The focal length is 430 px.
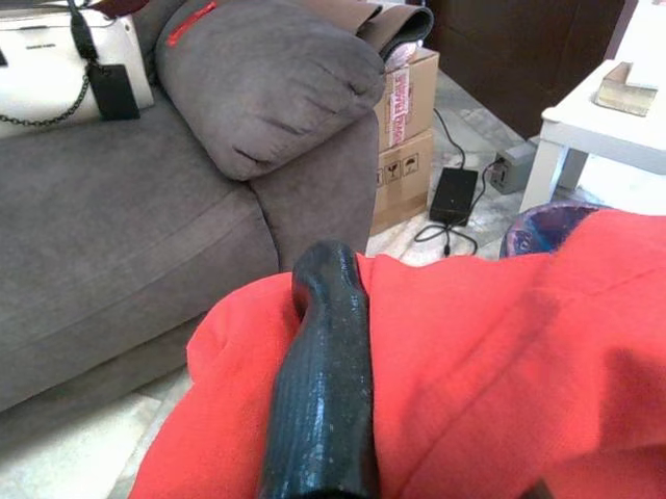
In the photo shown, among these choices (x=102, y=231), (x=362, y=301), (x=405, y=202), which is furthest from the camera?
(x=405, y=202)

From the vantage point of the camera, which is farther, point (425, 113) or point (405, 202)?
point (405, 202)

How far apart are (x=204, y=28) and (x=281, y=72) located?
0.864ft

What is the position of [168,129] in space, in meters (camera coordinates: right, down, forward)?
(-0.284, -0.199, 0.712)

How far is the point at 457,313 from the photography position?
0.216 feet

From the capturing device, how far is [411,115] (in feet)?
3.087

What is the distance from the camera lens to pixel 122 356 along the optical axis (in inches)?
27.13

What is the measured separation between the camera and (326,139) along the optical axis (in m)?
0.631

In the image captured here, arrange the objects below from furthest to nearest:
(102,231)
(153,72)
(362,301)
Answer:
(153,72) > (102,231) > (362,301)

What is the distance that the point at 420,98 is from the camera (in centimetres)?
93.0

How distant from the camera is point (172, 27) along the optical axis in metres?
0.807

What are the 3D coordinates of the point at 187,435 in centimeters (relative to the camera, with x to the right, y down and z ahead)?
(-2.3, 2.9, 6.6)

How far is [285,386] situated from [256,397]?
0.44 inches

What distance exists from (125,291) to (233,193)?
20.1 cm

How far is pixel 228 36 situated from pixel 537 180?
0.683m

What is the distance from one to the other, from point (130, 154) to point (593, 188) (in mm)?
1135

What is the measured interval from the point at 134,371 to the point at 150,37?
0.628 meters

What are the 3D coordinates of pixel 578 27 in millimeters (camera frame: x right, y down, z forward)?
(596, -546, 1052)

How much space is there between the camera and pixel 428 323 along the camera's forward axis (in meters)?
0.065

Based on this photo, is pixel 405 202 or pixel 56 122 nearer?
pixel 56 122

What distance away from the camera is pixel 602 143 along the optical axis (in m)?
0.797

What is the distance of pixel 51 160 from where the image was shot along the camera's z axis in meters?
0.648

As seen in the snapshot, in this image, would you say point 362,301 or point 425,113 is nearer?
point 362,301
